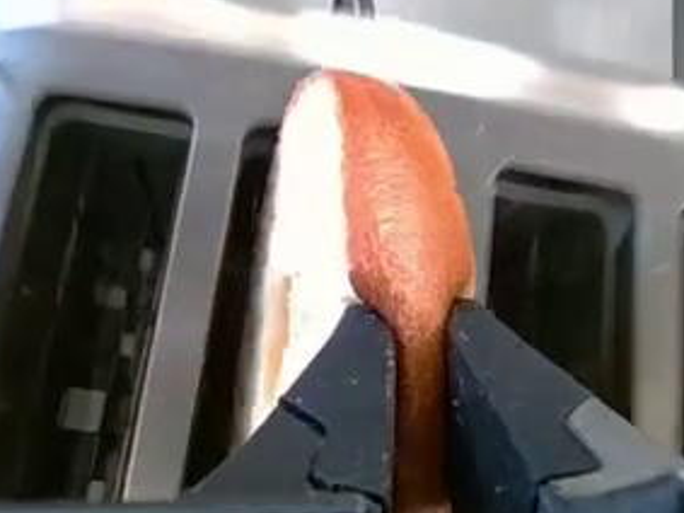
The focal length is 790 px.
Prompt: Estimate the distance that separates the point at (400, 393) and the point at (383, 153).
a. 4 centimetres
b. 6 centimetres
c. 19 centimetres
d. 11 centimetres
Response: a

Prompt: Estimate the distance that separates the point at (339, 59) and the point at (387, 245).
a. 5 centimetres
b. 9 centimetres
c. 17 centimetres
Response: b

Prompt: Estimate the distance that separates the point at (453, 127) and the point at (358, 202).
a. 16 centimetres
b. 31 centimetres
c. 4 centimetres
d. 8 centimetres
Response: d

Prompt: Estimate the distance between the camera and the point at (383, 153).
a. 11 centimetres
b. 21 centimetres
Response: a

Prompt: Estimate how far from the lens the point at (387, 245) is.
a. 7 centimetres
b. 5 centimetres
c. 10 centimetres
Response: c

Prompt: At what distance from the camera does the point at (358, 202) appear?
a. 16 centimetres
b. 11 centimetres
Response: b

